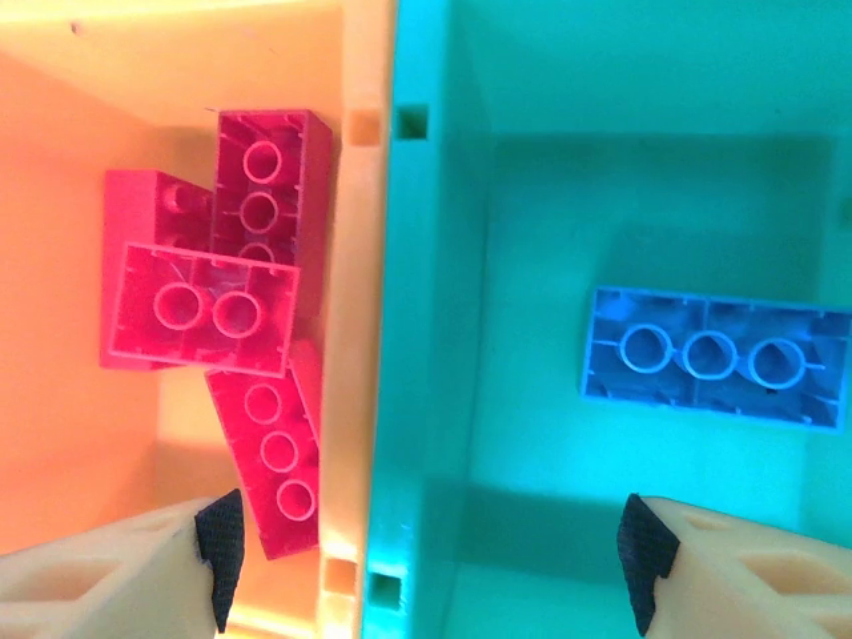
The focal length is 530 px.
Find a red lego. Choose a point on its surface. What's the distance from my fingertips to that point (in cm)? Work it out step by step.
Where the fingertips would meet: at (429, 523), depth ≈ 9.3 cm
Red lego: at (191, 306), depth ≈ 15.0 cm
Ahead = object depth − fingertip depth = 15.0 − 9.3 = 5.7 cm
Right of the fingertips ≈ -6.8 cm
Down from the fingertips ≈ -4.1 cm
Total distance = √(ahead² + right² + down²) = √(5.7² + (-6.8)² + (-4.1)²) = 9.8 cm
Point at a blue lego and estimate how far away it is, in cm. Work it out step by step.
Position in the image: (764, 360)
Opposite edges: (711, 409), (724, 298)
Size in pixels = √((724 − 711)² + (409 − 298)²) = 112 px
True size ≈ 3.0 cm
Depth = focal length × true size ÷ size in pixels = 530 × 3.0 ÷ 112 = 14.2 cm
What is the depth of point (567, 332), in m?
0.166
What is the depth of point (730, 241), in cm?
15.5
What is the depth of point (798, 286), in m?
0.151
